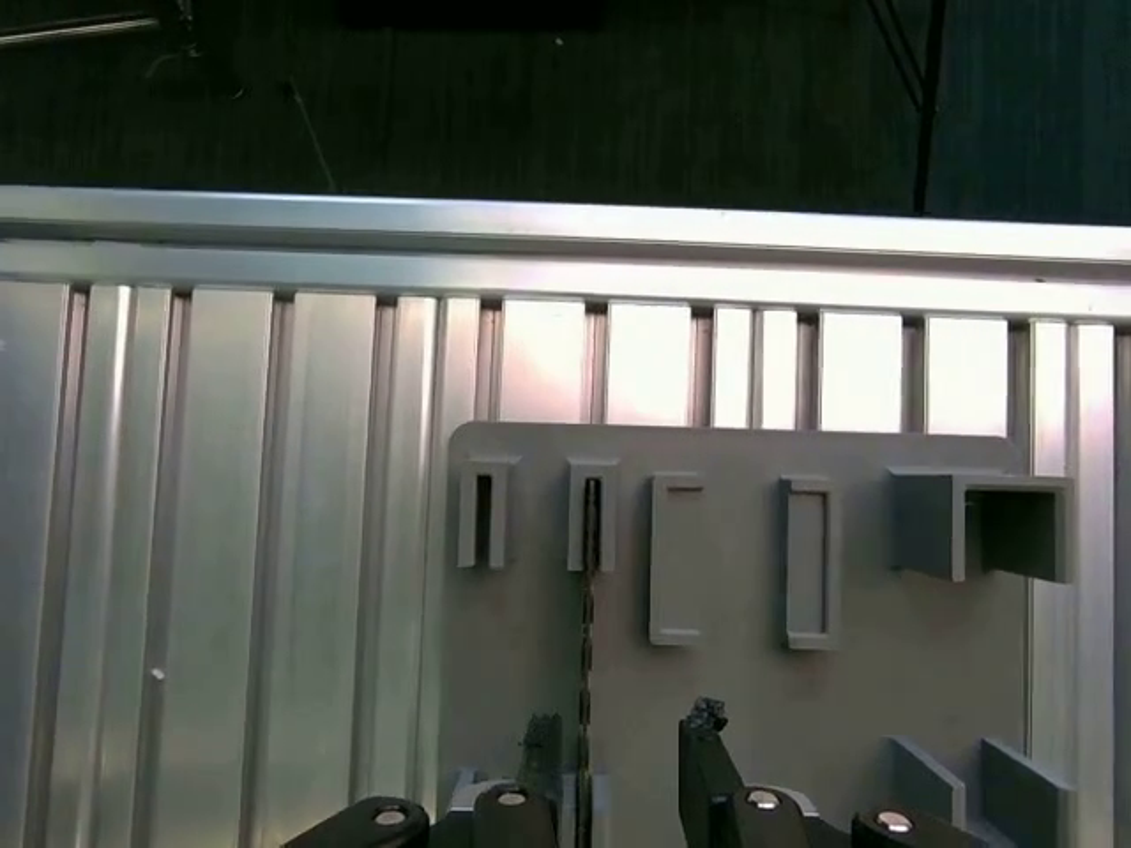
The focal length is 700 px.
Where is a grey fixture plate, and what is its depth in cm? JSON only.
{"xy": [743, 705], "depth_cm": 24.8}
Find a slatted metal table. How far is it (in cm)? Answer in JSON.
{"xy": [212, 530], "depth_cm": 25.9}
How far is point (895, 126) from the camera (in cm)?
107.9
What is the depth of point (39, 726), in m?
0.257
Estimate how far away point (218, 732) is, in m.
0.256
